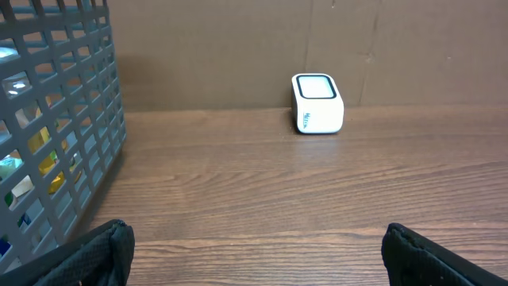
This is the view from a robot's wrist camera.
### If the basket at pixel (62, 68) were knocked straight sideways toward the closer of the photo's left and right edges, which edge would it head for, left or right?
left

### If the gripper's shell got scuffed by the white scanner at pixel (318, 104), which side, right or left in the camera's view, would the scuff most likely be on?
right

